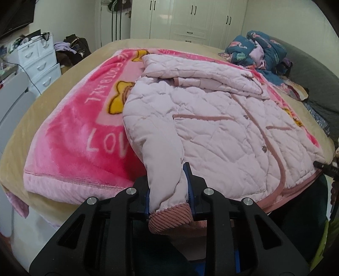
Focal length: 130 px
- the wide bed near (63, 89) distance to camera: 0.35 metres
- estimated 3D distance, the wide bed near (63, 89) to the spot at pixel (275, 146): 0.69 metres
- distance between the pale pink quilted jacket near (222, 132) and the bright pink blanket near (70, 135): 0.29 metres
- depth to the bright pink blanket near (70, 135): 0.20 metres
- depth to the pale pink quilted jacket near (222, 132): 0.22 metres
- nearer of the spot at pixel (217, 178) and the spot at pixel (275, 146): the spot at pixel (217, 178)
